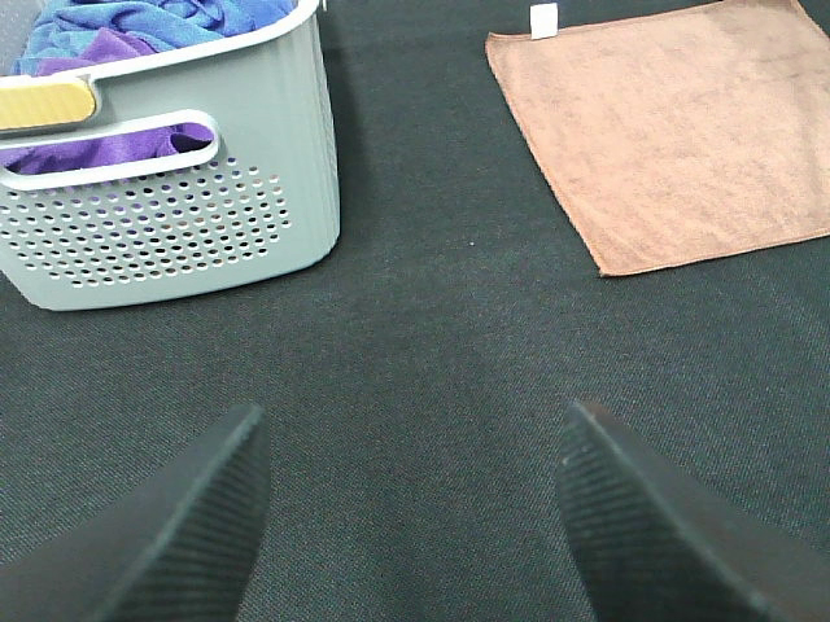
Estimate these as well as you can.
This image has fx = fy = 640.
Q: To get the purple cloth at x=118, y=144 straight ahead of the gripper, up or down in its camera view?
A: up
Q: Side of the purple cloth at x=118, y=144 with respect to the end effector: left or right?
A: left
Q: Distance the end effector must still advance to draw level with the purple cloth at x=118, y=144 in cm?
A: 27.5 cm
